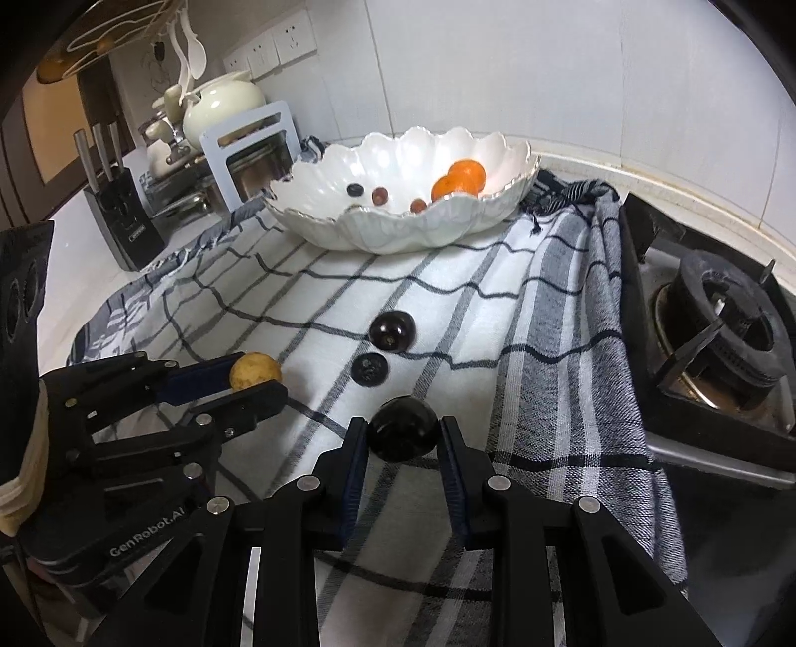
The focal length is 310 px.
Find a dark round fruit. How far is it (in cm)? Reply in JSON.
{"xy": [404, 430], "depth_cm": 11.0}
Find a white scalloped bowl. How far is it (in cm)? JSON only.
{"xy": [311, 200], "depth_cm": 32.2}
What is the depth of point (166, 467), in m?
0.079
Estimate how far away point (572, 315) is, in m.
0.176
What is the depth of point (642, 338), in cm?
11.2
